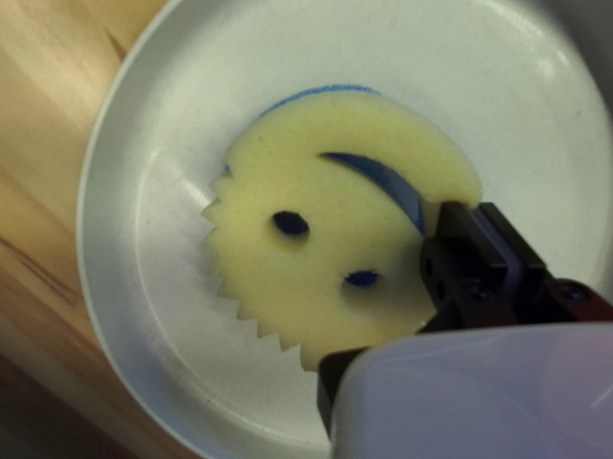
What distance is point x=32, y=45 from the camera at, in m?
0.17 metres
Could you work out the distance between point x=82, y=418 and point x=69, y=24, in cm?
19 centimetres
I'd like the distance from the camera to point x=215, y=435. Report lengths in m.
0.22 metres
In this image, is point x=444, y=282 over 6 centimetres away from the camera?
yes
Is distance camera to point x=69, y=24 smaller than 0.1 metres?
no
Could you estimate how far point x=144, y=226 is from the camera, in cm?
19 centimetres
